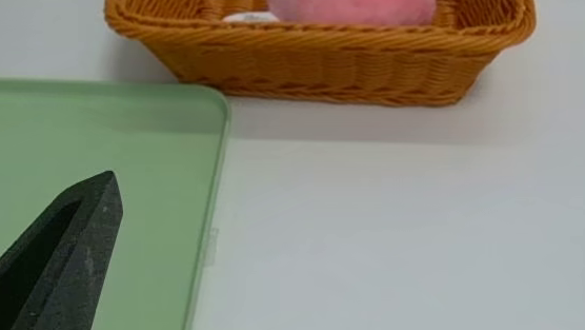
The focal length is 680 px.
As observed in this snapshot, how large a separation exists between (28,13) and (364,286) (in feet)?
1.33

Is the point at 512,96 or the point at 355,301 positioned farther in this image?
the point at 512,96

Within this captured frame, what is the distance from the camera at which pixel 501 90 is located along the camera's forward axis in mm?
538

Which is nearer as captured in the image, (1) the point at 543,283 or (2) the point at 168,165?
(1) the point at 543,283

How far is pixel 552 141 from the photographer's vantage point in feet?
1.63

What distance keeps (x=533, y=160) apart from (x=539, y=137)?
0.02m

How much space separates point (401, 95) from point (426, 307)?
176mm

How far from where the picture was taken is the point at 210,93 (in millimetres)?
526

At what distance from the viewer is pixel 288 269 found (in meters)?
0.43

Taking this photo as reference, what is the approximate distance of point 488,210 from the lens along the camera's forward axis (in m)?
0.46

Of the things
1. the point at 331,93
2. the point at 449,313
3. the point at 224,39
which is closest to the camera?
the point at 449,313

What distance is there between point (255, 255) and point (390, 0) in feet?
0.64

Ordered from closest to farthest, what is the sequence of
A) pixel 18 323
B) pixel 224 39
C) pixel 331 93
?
pixel 18 323
pixel 224 39
pixel 331 93

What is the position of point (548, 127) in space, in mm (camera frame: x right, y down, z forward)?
(192, -28, 508)

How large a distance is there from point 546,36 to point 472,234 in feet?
0.76

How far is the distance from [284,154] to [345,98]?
0.07m

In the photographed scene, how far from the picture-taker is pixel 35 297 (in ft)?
0.29

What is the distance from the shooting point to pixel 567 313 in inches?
15.68

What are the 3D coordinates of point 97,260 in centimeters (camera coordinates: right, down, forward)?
(-3.1, 1.6, 11.0)

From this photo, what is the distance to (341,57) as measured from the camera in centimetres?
47.6

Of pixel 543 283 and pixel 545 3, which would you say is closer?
pixel 543 283

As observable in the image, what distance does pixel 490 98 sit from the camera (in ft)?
1.74

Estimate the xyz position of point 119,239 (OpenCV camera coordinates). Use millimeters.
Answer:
(-112, 49, 445)
